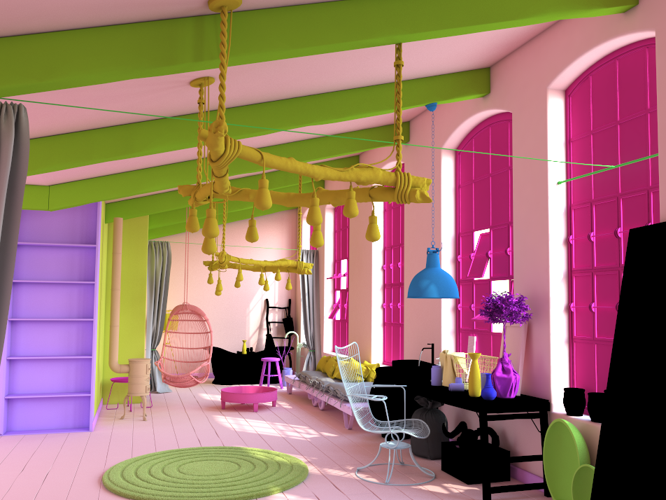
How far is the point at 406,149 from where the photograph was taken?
8558 millimetres

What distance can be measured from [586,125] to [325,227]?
23.7ft

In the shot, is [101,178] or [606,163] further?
[101,178]

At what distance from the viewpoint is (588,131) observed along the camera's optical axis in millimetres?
5404

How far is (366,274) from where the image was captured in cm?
986

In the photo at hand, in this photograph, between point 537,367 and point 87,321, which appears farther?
point 87,321

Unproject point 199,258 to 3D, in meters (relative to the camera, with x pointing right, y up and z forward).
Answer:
(-2.95, -0.19, 13.65)

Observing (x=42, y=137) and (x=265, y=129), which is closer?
(x=42, y=137)

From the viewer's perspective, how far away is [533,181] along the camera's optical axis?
5.77m

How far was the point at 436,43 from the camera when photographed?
5280mm

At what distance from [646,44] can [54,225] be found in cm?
691

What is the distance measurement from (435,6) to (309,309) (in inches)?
350

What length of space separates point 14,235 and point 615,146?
4.47 metres

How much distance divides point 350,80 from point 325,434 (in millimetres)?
4343

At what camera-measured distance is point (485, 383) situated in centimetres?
533

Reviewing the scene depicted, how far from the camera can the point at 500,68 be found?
20.9 ft

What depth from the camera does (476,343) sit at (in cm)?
703

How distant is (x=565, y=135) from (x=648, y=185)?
112 centimetres

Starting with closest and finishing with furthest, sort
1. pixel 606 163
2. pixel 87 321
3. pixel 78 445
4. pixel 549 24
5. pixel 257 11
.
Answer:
pixel 257 11, pixel 606 163, pixel 549 24, pixel 78 445, pixel 87 321

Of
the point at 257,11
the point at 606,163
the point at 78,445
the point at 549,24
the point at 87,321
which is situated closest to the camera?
the point at 257,11

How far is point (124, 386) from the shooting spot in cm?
992

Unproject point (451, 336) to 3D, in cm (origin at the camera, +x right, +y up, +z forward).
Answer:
(142, -104, 742)

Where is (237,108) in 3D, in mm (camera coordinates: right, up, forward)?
(-877, 1300, 5723)
